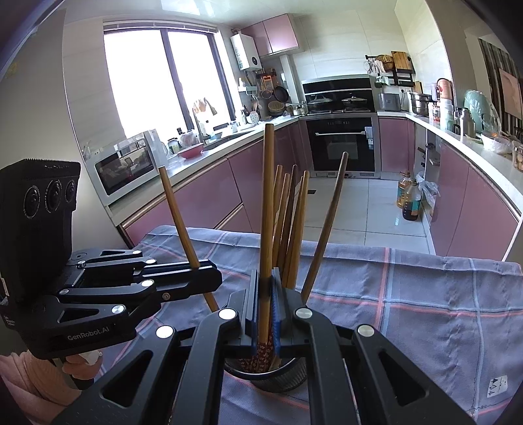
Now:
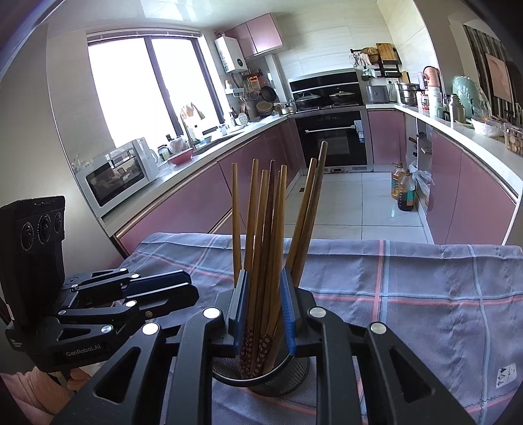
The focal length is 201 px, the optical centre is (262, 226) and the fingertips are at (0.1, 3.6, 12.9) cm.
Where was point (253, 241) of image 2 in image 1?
[271, 239]
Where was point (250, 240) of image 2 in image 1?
[268, 239]
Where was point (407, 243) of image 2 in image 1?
[411, 252]
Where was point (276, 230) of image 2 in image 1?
[296, 231]
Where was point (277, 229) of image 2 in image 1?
[297, 230]
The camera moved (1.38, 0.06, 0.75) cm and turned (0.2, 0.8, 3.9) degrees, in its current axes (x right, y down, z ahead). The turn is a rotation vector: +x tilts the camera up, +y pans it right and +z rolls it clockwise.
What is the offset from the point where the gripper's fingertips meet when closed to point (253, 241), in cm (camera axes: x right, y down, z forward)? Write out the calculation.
Same point in image 1: (271, 239)
Lens distortion: small
With the camera's turn undone = (271, 239) rotated by (-0.2, -0.8, -3.9) degrees = (269, 239)
Disparity in x = 269 - 253 = 16 px
Pixels from centre = 269 - 262 = 7 px
Depth = (focal length × move right - pixels from centre × move ahead) / disparity = (201 × 1.38 - 7 × 0.75) / 16 = (277.38 - 5.25) / 16 = 272.13 / 16 = 17.0 cm
Right of the camera = (x - centre x) × depth / focal length = (253 - 262) × 17.0 / 201 = -0.8 cm
Down from the camera = (y - centre y) × depth / focal length = (241 - 226) × 17.0 / 201 = 1.3 cm
Offset = (right, down, depth) - fingertips = (-0.8, 1.3, 17.0) - (0.1, 3.6, 12.9) = (-0.9, -2.3, 4.1) cm
Would closing now pinch that exact spot? no
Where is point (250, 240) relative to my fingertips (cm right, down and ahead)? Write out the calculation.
Same point in image 1: (268, 239)
Lens distortion: small
With the camera's turn undone = (268, 239) rotated by (-0.2, -0.8, -3.9) degrees = (266, 239)
Disparity in x = 266 - 250 = 16 px
Pixels from centre = 266 - 262 = 4 px
Depth = (focal length × move right - pixels from centre × move ahead) / disparity = (201 × 1.38 - 4 × 0.75) / 16 = (277.38 - 3) / 16 = 274.38 / 16 = 17.1 cm
Right of the camera = (x - centre x) × depth / focal length = (250 - 262) × 17.1 / 201 = -1.0 cm
Down from the camera = (y - centre y) × depth / focal length = (240 - 226) × 17.1 / 201 = 1.2 cm
Offset = (right, down, depth) - fingertips = (-1.0, 1.2, 17.1) - (0.1, 3.6, 12.9) = (-1.1, -2.4, 4.2) cm
Would closing now pinch that exact spot? no
